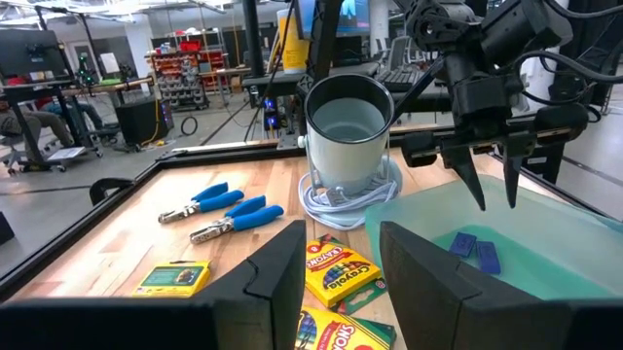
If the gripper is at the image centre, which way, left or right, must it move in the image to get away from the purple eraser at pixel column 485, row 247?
Left.
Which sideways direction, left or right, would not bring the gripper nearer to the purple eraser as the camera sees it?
Left.
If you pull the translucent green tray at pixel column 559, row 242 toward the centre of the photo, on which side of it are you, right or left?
Left.
